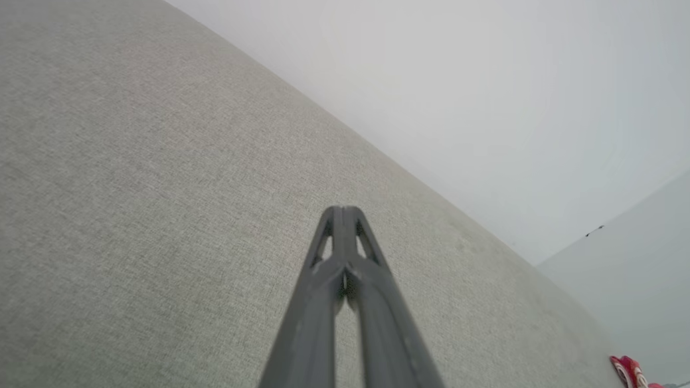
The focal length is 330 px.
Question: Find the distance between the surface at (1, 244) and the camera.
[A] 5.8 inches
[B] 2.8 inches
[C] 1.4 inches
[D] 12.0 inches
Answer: [A] 5.8 inches

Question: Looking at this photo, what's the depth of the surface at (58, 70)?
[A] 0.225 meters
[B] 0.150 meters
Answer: [A] 0.225 meters

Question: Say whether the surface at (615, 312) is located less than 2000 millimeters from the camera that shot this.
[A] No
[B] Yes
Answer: [B] Yes

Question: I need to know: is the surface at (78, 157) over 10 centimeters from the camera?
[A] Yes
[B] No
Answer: [A] Yes

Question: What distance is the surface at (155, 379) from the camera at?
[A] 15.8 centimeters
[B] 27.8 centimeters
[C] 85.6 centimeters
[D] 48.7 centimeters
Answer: [A] 15.8 centimeters

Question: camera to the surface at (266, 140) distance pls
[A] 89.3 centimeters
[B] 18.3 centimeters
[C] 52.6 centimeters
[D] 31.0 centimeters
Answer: [D] 31.0 centimeters

